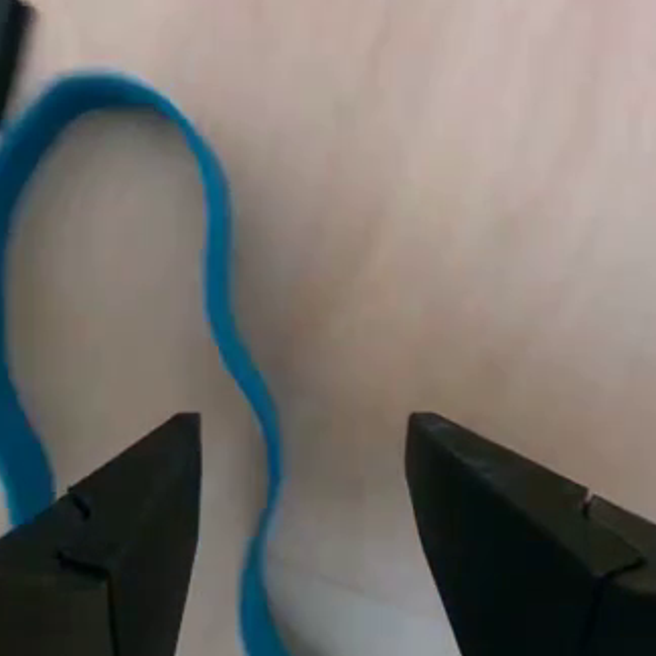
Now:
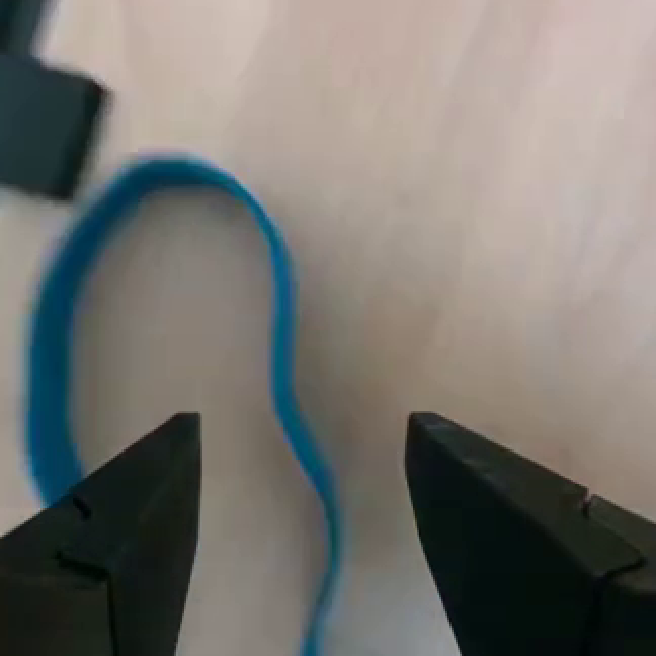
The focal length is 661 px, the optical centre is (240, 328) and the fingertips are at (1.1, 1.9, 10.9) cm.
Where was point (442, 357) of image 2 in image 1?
[376, 290]
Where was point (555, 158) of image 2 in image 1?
[489, 76]
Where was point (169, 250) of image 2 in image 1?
[101, 178]
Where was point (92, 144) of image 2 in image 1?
[17, 66]
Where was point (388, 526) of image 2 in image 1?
[323, 452]
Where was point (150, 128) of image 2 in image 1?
[78, 48]
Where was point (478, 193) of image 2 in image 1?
[413, 113]
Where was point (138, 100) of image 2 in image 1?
[64, 18]
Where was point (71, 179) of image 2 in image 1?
out of view
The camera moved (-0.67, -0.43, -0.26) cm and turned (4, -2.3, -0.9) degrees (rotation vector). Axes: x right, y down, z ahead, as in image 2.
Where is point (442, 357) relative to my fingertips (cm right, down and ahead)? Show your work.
Match in image 1: (376, 290)
Lens distortion: small
With the camera's turn undone = (376, 290) rotated by (-4, 2.3, 0.9) degrees = (404, 338)
Disparity in x = 404 - 442 = -38 px
Pixels from centre = 404 - 240 = 164 px
Depth = (focal length * move right - pixels from centre * move ahead) / disparity = (661 * (-0.67) - 164 * (-0.26)) / (-38) = (-442.87 - (-42.64)) / (-38) = -400.23 / (-38) = 10.5 cm
Right of the camera = (x - centre x) * depth / focal length = (442 - 240) * 10.5 / 661 = 3.2 cm
Down from the camera = (y - centre y) * depth / focal length = (357 - 328) * 10.5 / 661 = 0.5 cm
From the fingertips = (right, down, depth) - fingertips = (3.2, 0.5, 10.5) - (1.1, 1.9, 10.9) = (2.1, -1.4, -0.4) cm
Between the fingers? maybe
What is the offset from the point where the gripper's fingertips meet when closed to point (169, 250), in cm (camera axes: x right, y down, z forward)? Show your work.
Match in image 1: (101, 178)
Lens distortion: small
With the camera's turn undone = (101, 178) rotated by (-4, 2.3, 0.9) degrees = (132, 225)
Disparity in x = 132 - 169 = -37 px
Pixels from centre = 132 - 240 = -108 px
Depth = (focal length * move right - pixels from centre * move ahead) / disparity = (661 * (-0.67) - (-108) * (-0.26)) / (-37) = (-442.87 - 28.08) / (-37) = -470.95 / (-37) = 12.7 cm
Right of the camera = (x - centre x) * depth / focal length = (169 - 240) * 12.7 / 661 = -1.4 cm
Down from the camera = (y - centre y) * depth / focal length = (250 - 328) * 12.7 / 661 = -1.5 cm
From the fingertips = (right, down, depth) - fingertips = (-1.4, -1.5, 12.7) - (1.1, 1.9, 10.9) = (-2.5, -3.4, 1.8) cm
Between the fingers? no
